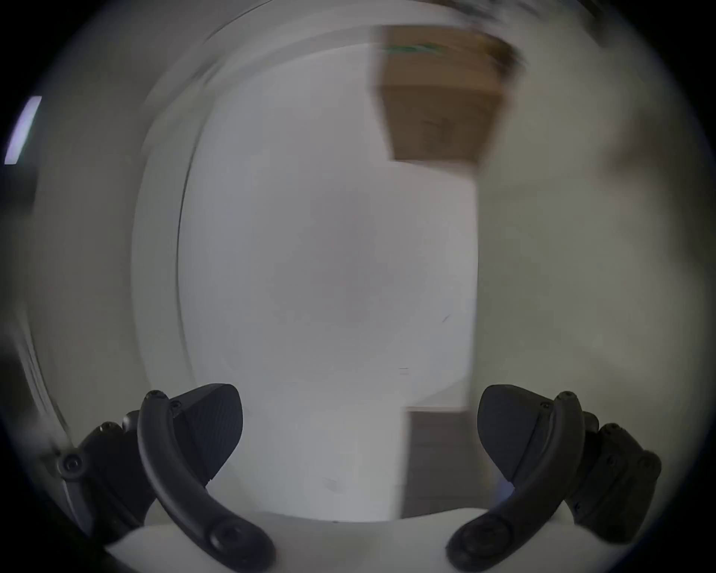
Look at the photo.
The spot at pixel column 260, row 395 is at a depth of 156.5 centimeters.
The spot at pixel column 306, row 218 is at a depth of 128.0 centimeters.
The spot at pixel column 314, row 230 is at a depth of 127.6 centimeters.
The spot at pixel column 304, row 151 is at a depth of 122.3 centimeters.
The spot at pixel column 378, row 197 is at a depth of 114.9 centimeters.
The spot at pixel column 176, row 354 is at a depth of 158.4 centimeters.
